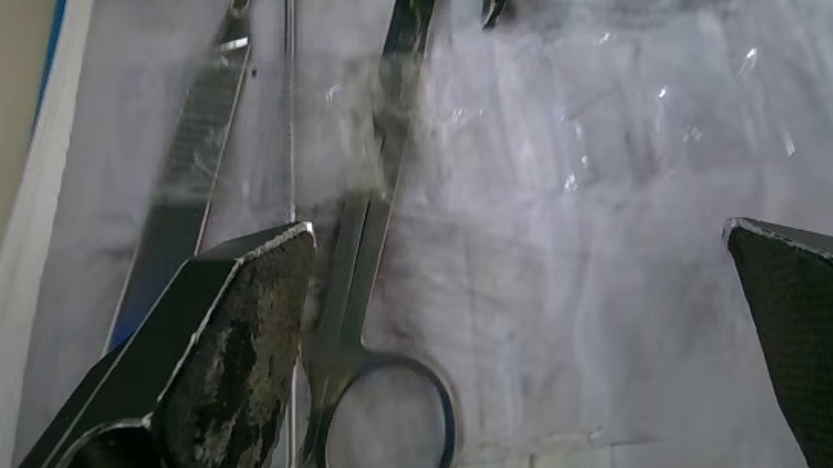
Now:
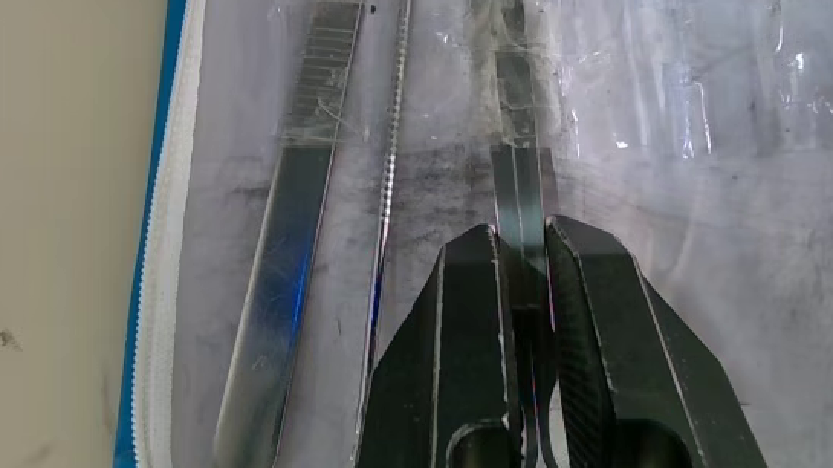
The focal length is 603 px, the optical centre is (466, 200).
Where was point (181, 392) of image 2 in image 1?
out of view
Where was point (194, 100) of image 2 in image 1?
[61, 161]
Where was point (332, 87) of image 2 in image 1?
[210, 146]
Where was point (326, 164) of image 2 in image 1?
[199, 220]
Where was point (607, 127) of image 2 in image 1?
[489, 173]
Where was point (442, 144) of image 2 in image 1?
[323, 200]
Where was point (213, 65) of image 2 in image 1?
[85, 127]
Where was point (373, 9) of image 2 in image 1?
[255, 73]
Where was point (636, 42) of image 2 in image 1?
[511, 88]
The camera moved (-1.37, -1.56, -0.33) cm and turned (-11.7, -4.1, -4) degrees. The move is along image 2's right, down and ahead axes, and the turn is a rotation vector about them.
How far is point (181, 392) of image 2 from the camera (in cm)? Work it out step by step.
Same point in image 1: out of view, so can't triangulate
Estimated depth ≈ 10.8 cm
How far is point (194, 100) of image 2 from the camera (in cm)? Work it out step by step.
Same point in image 1: (61, 161)
Lens distortion: small
With the camera's turn undone = (61, 161) rotated by (11.7, 4.1, 4) degrees = (115, 12)
Disparity in y = 12 - 100 = -88 px
Pixels from centre = 12 - 200 = -188 px
Depth = (focal length × move down - pixels from centre × move ahead) / disparity = (603 × (-1.56) - (-188) × (-0.33)) / (-88) = (-940.68 - 62.04) / (-88) = -1002.72 / (-88) = 11.4 cm
